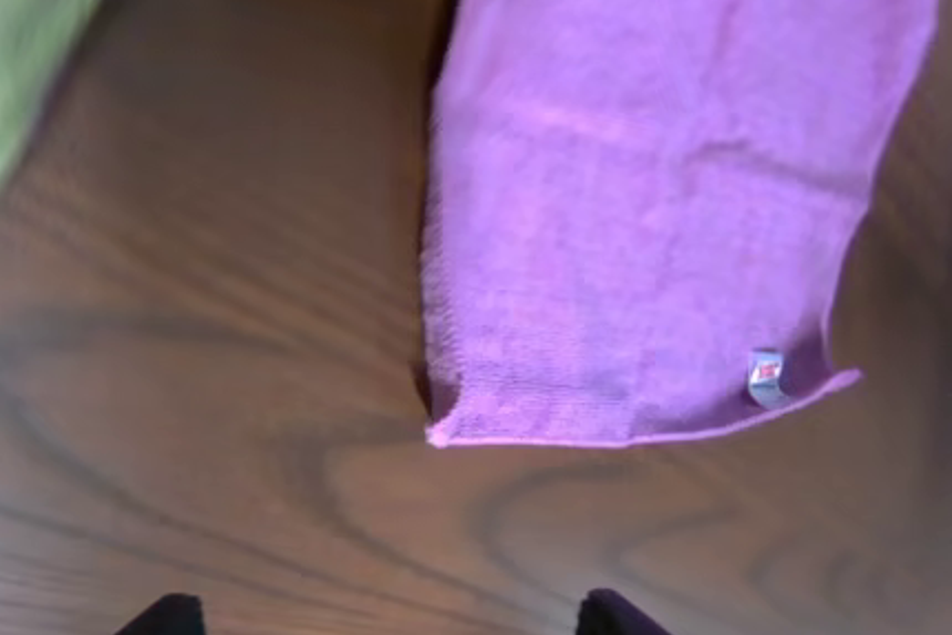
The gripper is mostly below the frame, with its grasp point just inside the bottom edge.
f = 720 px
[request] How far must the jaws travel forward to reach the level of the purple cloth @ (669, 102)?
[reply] It's 25.2 centimetres.
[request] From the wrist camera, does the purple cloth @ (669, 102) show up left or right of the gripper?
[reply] Right, that's it.
